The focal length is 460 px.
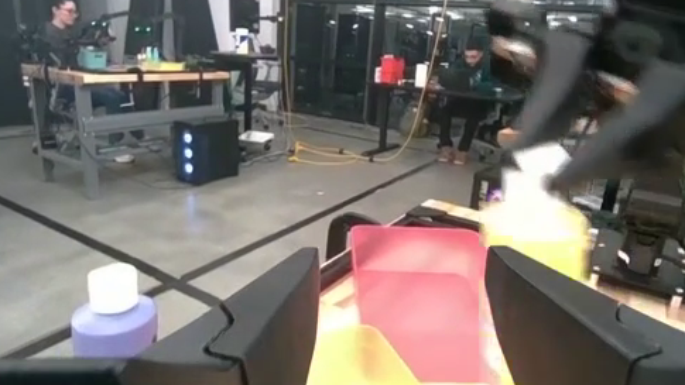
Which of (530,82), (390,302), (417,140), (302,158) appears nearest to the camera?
(530,82)

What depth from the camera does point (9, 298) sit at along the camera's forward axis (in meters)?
2.090

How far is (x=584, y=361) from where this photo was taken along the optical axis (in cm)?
6.6

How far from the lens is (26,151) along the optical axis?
4320 mm

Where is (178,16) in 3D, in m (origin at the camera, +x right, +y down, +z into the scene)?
(-1.247, -1.349, 3.542)

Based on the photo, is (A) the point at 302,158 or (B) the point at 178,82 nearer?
(B) the point at 178,82

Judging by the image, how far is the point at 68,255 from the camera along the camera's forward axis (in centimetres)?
248.9

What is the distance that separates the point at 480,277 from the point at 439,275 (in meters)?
0.060

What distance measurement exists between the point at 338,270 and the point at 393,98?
4557mm

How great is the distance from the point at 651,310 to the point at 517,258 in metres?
0.644

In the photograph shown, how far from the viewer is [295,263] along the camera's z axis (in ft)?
0.313

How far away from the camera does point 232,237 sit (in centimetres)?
283.2

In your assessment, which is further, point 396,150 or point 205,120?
point 396,150

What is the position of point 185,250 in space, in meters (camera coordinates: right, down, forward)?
(-0.881, 0.327, 2.634)

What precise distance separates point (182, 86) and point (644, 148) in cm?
398.6

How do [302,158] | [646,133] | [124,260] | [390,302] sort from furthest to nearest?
[302,158]
[124,260]
[390,302]
[646,133]

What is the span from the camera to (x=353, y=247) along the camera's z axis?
0.639 meters

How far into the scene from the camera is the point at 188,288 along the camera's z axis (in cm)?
226.2

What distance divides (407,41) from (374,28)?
403 millimetres

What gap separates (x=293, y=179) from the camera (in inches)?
156.78

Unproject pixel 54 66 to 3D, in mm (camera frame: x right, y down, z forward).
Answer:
(-1983, -867, 3237)

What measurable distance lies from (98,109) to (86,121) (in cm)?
29.4

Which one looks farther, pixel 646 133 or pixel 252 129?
pixel 252 129
